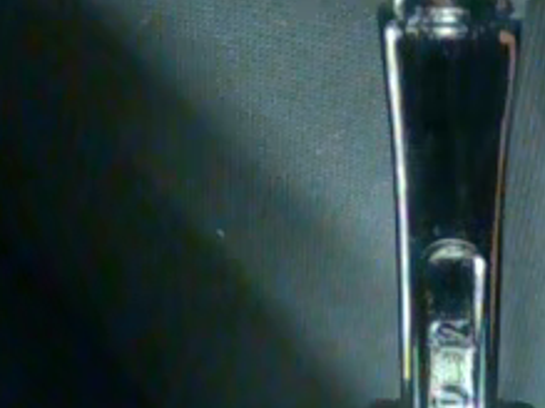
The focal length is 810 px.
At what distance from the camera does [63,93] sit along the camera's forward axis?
0.141 meters

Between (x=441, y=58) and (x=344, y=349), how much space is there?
0.083m

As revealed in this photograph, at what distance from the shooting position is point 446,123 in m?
0.072

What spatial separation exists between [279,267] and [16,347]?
53 millimetres

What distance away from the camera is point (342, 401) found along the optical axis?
15.0cm

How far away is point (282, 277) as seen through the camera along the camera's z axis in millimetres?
141

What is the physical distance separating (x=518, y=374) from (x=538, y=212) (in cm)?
3.2

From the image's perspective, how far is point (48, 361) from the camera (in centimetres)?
16.3

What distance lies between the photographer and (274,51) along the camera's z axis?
0.388ft

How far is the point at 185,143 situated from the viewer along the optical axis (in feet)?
0.442

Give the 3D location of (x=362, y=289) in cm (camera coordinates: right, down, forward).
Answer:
(1.5, 1.4, 13.4)

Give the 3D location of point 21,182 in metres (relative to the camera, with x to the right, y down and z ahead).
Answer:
(-0.043, -0.004, 0.155)

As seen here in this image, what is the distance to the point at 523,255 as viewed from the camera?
0.383ft

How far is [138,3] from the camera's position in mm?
125

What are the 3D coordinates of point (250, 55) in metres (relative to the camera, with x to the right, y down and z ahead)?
(-0.003, -0.022, 0.121)
